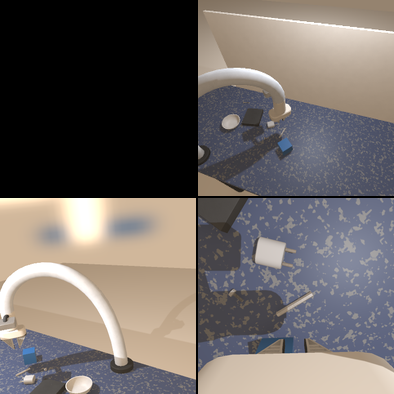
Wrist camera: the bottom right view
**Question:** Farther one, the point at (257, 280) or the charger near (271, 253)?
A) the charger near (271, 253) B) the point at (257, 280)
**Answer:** B) the point at (257, 280)

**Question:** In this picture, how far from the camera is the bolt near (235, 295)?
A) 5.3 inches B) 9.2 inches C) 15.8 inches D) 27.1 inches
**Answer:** B) 9.2 inches

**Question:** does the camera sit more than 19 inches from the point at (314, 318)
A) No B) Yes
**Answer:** A) No

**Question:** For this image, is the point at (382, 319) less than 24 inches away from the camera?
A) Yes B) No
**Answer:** A) Yes

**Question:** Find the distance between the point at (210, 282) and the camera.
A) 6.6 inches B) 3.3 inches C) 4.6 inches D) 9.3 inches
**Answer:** D) 9.3 inches

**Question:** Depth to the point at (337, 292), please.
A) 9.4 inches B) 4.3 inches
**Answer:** A) 9.4 inches

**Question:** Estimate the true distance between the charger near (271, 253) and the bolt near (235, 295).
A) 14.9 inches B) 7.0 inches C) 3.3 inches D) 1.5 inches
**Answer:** C) 3.3 inches

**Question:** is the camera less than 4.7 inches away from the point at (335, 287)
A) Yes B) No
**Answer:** B) No

